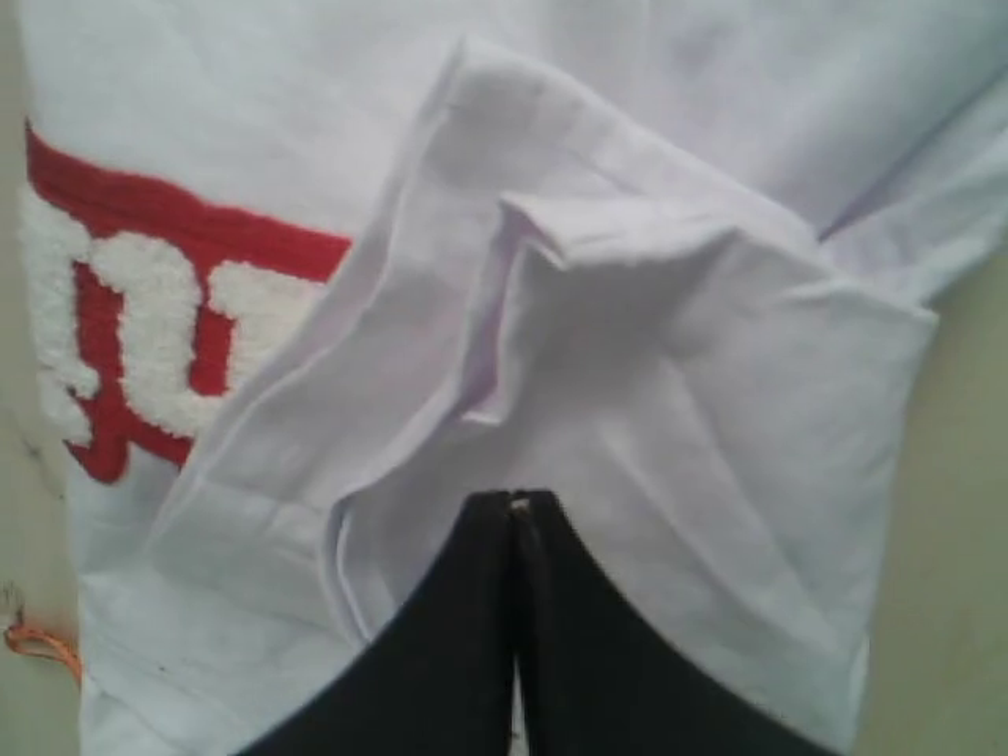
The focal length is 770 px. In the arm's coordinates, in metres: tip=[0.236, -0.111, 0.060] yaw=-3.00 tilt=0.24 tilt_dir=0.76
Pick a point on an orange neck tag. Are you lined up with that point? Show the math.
Orange neck tag: at (38, 644)
Where the gripper would land: (570, 325)
Gap right in the picture ≈ -0.195 m
Gap up in the picture ≈ -0.159 m
Picture right, in the arm's axes = (cos(yaw), sin(yaw)) = (cos(-3.00), sin(-3.00)) = (-0.990, -0.141)
Picture up, in the arm's axes = (-sin(yaw), cos(yaw)) = (0.141, -0.990)
Move = gap right × picture right + gap up × picture up = -0.195 × (-0.990, -0.141) + (-0.159) × (0.141, -0.990) = (0.171, 0.185) m
Target = tip + move = (0.236, -0.111) + (0.171, 0.185) = (0.407, 0.074) m
Distance to move = √(0.171² + 0.185²) = 0.252 m
Lined up (within 0.02 m)? 0.252 ≥ 0.02, so no
